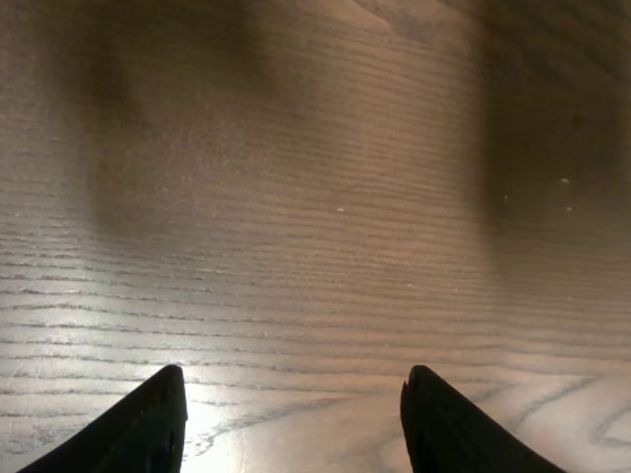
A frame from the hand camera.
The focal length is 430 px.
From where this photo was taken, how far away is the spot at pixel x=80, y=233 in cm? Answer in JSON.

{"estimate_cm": 16.1}

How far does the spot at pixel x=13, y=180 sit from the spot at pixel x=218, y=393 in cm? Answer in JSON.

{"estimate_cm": 12.3}

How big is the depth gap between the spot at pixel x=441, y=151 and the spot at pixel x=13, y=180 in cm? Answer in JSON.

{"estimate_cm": 7.1}

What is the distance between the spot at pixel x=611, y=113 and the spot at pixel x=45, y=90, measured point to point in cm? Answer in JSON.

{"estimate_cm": 29.8}

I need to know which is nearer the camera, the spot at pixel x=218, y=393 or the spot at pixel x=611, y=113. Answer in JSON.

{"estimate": "spot at pixel x=218, y=393"}

